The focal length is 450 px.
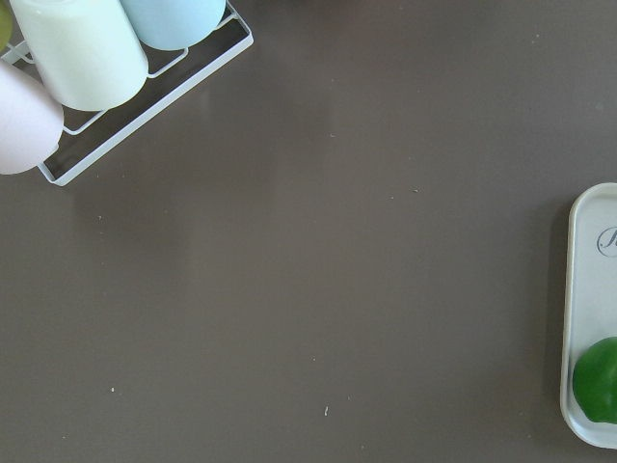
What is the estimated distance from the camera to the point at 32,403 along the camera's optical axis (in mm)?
390

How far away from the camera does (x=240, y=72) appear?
0.414 meters

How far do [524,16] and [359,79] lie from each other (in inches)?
6.45

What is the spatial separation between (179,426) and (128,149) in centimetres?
25.0

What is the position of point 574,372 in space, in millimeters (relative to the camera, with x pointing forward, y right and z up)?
(361, 214, -112)

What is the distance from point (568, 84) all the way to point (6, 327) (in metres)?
0.549

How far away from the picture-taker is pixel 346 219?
39.8cm

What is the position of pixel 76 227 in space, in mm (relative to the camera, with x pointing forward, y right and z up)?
(405, -210, 6)

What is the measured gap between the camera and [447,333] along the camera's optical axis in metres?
0.385

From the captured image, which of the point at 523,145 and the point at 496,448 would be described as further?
the point at 523,145

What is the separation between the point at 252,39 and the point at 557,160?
0.297 metres

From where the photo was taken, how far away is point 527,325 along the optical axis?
38.4 cm

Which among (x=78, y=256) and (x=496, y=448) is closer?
(x=496, y=448)

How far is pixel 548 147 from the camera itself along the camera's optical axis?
39.9 centimetres

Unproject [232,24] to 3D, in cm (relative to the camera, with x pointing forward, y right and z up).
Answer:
(41.5, -7.0, 19.4)

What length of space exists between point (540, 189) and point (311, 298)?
223mm

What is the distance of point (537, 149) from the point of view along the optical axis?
399 mm

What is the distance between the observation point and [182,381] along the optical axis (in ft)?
1.274

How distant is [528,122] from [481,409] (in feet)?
0.836

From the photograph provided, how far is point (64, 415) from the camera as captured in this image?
0.389 m
